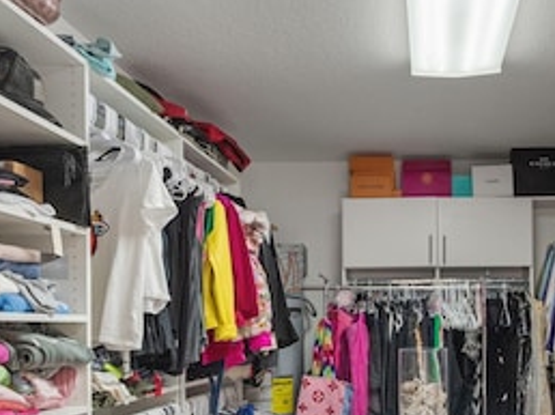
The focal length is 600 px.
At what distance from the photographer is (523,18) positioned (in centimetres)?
218

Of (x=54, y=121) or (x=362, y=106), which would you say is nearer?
(x=54, y=121)

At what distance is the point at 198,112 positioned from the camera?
3.41 m

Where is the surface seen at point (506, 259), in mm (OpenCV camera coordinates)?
(1375, 294, 3469)

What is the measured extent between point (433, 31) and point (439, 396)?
1.30 meters

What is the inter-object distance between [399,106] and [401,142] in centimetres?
60

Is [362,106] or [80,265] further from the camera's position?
[362,106]

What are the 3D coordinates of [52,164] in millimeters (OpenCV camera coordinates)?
(-590, -94, 1933)

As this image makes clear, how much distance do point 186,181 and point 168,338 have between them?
656 mm

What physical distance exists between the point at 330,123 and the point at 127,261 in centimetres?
165

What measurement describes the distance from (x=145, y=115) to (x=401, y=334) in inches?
67.8

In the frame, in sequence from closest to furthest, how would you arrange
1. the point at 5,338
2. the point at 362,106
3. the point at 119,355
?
the point at 5,338
the point at 119,355
the point at 362,106

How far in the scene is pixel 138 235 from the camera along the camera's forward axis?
6.96 feet

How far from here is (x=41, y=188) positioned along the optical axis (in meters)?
1.93

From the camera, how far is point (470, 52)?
2.38 meters

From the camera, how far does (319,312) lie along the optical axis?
12.9 feet

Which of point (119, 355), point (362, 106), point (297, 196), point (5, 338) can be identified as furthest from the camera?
point (297, 196)

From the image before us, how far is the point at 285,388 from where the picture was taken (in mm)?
3475

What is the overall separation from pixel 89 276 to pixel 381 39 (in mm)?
1353

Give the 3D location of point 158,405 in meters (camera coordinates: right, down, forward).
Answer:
(-0.48, 0.83, 2.61)

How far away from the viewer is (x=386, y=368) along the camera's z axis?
325cm

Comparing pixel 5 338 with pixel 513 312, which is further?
pixel 513 312

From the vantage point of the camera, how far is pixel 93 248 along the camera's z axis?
7.16 feet
